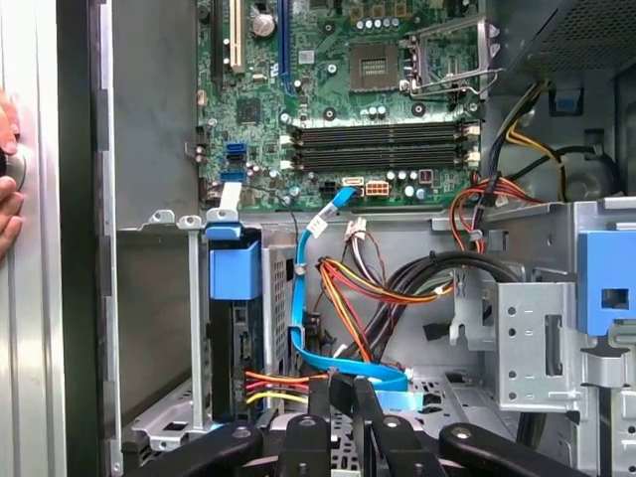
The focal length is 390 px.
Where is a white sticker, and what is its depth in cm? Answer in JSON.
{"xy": [305, 55], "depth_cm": 34.1}
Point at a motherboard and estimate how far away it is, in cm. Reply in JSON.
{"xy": [325, 94], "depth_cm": 33.9}
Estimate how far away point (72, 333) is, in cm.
20.0
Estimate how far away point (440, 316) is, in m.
0.343
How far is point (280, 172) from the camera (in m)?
0.344
